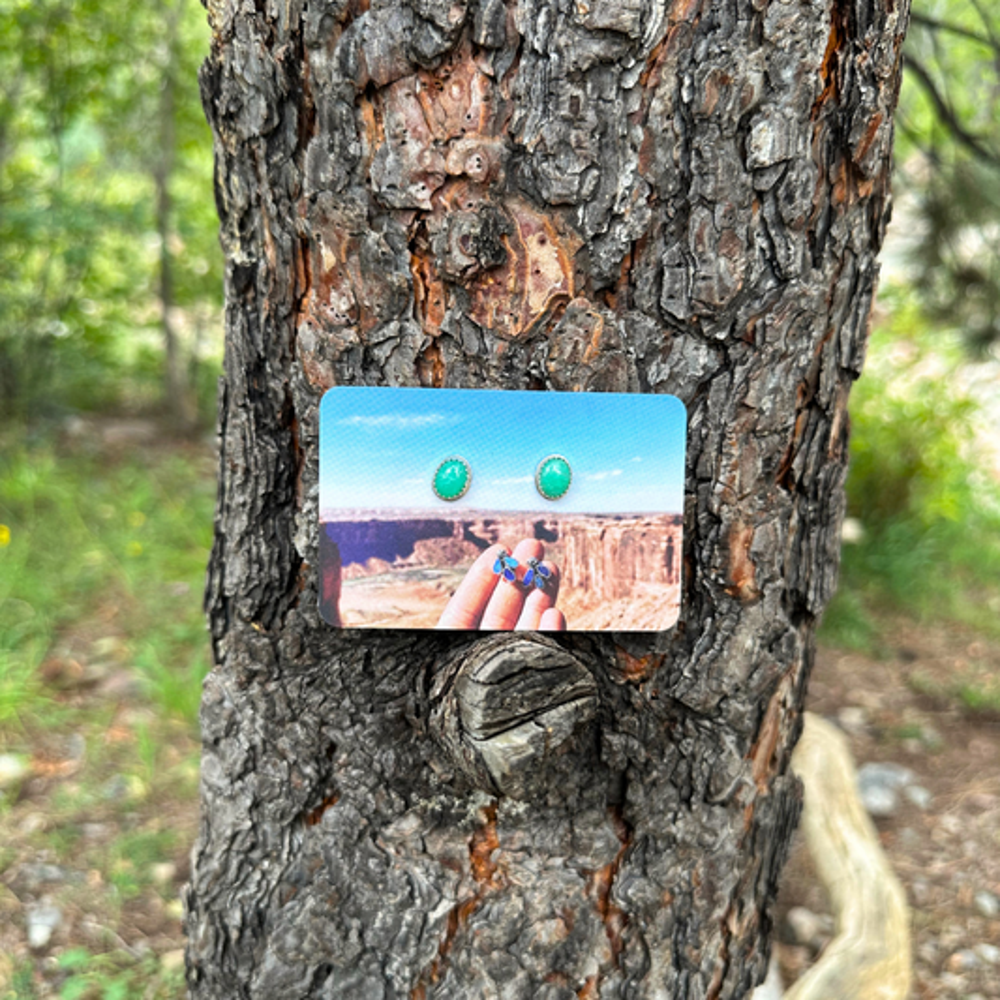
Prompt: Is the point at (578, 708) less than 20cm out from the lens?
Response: No.

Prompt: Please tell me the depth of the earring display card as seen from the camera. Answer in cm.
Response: 33.8

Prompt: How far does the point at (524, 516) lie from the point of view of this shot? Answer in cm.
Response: 33.8

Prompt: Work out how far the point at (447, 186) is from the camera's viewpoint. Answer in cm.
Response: 32.7

